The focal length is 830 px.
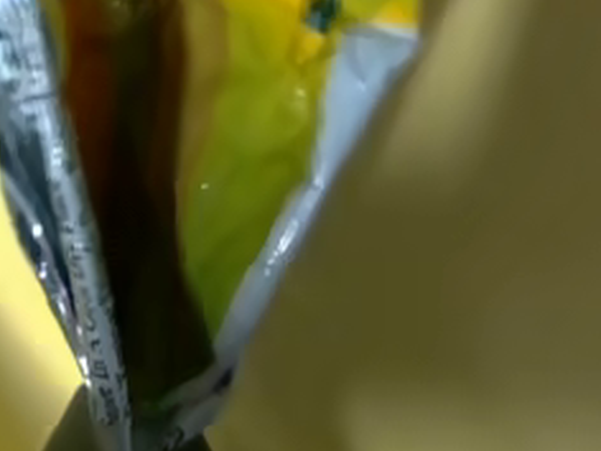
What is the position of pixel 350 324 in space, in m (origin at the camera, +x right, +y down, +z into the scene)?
(0.006, 0.014, 0.128)

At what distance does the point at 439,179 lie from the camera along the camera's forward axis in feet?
0.406

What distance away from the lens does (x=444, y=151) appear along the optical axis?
0.122 metres

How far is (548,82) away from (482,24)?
13mm

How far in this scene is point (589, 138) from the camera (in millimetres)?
126

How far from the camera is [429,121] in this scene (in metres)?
0.120

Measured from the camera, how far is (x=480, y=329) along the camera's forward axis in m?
0.133

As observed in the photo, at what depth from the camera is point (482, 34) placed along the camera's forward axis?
0.386ft

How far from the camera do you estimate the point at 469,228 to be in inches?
5.00

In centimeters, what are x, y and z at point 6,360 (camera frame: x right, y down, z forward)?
(-4.2, 2.0, 11.4)

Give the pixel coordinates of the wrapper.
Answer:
[169,75]

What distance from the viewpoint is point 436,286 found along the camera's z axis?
0.129m
